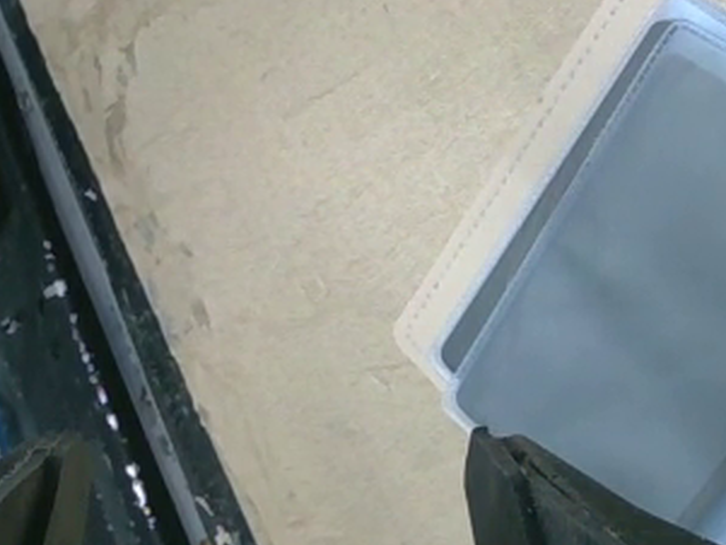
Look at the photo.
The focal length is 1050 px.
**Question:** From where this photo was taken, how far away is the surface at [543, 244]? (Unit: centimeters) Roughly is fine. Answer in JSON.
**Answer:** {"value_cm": 22}

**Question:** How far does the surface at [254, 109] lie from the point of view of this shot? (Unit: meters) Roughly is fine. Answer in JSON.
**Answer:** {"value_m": 0.29}

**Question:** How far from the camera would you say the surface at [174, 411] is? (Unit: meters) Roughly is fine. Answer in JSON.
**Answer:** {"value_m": 0.31}

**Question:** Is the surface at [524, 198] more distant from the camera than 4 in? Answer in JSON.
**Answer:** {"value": true}

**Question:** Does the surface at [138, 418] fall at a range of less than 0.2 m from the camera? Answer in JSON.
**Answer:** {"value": false}

